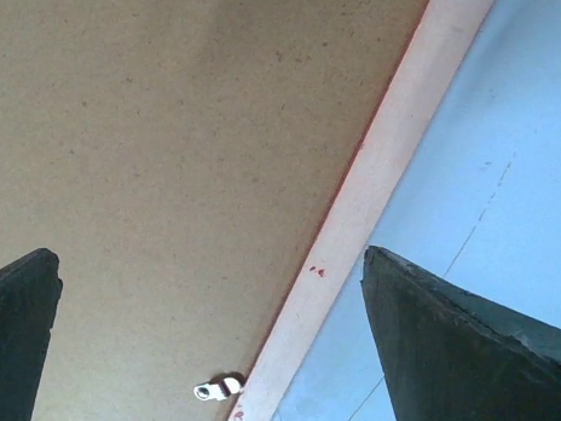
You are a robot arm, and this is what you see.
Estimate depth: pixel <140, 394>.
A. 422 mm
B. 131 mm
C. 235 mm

C

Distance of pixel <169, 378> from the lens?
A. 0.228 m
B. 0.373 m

A

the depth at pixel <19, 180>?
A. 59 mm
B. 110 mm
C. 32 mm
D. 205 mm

D

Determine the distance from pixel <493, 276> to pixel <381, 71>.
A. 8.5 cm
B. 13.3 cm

A

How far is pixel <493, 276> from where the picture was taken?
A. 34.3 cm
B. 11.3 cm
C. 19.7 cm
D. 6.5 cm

C

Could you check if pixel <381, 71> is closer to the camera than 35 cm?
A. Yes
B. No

A

